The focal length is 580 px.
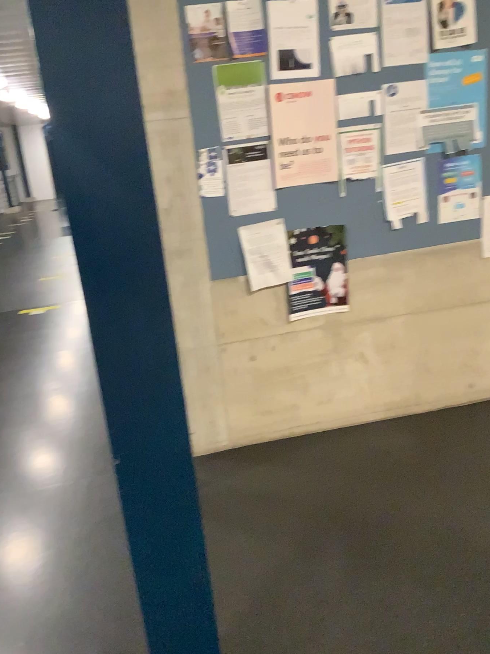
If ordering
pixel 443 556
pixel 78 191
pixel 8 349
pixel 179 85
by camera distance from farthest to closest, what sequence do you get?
pixel 8 349
pixel 179 85
pixel 443 556
pixel 78 191

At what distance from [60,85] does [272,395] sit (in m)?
2.05

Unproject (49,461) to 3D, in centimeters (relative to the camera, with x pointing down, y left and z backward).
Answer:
(67, 98, -291)

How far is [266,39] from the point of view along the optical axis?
92.0 inches

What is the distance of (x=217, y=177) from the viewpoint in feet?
8.11

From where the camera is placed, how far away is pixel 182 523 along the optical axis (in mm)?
1256

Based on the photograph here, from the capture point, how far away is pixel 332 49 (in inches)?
94.2

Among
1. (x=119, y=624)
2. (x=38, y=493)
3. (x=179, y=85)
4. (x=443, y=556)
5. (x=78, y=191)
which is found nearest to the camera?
(x=78, y=191)

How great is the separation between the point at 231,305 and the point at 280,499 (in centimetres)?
87

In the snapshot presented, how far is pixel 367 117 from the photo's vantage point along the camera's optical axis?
98.9 inches

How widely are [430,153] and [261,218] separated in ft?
2.71

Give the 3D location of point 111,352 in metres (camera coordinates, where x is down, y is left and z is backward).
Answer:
(0.05, 0.26, -1.12)

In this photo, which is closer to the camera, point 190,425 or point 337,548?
point 337,548

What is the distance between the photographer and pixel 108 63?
3.17ft

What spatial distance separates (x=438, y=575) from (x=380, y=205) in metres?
1.55

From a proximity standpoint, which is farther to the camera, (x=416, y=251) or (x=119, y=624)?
(x=416, y=251)

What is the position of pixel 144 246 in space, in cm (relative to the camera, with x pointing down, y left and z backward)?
(-15, 19, -107)

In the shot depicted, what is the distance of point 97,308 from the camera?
1.09 m

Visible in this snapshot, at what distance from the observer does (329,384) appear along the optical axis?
2870 mm

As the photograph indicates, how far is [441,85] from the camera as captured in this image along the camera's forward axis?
2530 millimetres

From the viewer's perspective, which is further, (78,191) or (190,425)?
(190,425)

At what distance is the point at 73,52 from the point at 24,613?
1.79m

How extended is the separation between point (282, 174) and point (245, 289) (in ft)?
1.75
